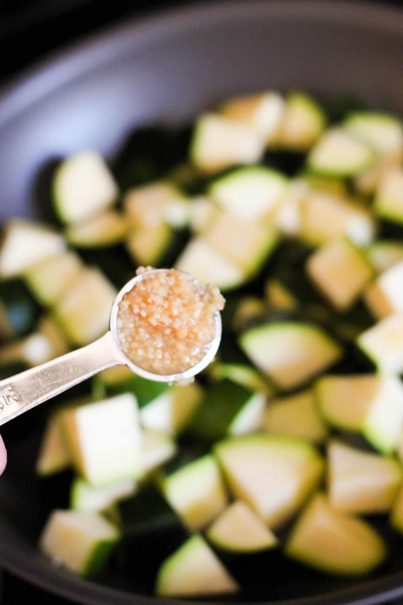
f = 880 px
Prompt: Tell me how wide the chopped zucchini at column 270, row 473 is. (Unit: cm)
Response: Around 2.9 centimeters, I'd say.

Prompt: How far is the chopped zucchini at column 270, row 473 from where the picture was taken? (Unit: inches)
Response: The chopped zucchini at column 270, row 473 sits about 9.5 inches away.

